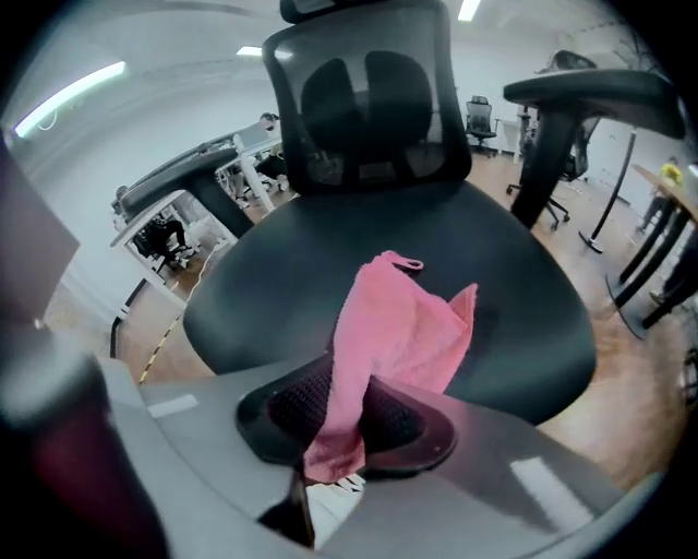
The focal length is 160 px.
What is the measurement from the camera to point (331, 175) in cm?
36.9

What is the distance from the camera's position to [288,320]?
14.7 centimetres

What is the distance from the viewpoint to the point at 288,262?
0.209 metres

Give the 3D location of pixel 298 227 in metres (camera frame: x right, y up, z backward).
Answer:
(-0.092, 0.083, -0.274)

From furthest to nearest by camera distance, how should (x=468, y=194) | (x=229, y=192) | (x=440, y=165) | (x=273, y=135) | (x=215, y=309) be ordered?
(x=229, y=192) > (x=273, y=135) > (x=440, y=165) > (x=468, y=194) > (x=215, y=309)

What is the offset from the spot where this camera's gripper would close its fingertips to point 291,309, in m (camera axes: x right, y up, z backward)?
(-0.052, 0.019, -0.050)

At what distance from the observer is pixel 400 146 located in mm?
291

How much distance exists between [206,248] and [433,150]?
7.393 ft

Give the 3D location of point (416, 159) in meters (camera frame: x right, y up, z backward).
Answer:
(0.143, 0.252, -0.303)

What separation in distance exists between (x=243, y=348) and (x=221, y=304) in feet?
0.273

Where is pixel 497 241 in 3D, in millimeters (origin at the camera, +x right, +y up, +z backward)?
(158, 35, -140)

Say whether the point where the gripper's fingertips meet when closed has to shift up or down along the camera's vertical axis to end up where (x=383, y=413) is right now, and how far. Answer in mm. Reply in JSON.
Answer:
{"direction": "down", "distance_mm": 20}

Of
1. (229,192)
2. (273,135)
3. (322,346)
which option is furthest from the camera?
(229,192)

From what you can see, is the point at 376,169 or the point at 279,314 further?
the point at 376,169

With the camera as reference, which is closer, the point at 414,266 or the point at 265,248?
the point at 414,266

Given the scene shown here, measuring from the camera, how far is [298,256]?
0.214 m

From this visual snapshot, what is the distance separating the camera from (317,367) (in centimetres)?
8.2

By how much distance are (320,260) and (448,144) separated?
35.7cm

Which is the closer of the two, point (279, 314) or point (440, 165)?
point (279, 314)

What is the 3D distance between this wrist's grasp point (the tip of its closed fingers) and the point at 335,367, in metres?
0.012

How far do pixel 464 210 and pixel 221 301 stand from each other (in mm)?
354

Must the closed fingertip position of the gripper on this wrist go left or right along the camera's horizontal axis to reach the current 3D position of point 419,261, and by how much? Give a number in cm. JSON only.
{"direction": "right", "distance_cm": 7.4}

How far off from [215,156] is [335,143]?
25.0 cm

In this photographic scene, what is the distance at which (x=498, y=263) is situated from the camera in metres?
0.124

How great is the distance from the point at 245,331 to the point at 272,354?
0.045 m

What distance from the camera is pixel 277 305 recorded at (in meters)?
0.163

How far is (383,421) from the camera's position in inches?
2.80
